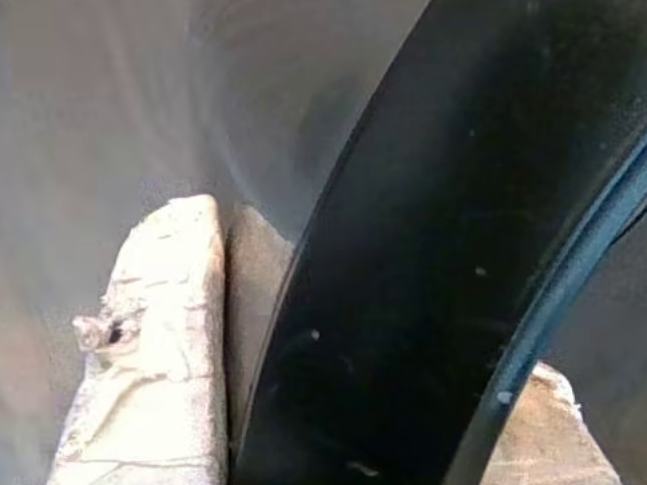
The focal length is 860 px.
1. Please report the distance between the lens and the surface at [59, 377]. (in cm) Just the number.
48
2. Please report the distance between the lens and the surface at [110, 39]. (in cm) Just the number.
45
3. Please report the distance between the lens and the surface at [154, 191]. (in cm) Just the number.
46
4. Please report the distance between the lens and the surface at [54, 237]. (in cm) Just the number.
46
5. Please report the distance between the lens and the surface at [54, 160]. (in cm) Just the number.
45
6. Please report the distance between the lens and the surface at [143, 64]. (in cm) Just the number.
45
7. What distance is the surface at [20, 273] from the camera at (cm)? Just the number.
47
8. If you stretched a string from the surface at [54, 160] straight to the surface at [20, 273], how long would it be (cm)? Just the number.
7
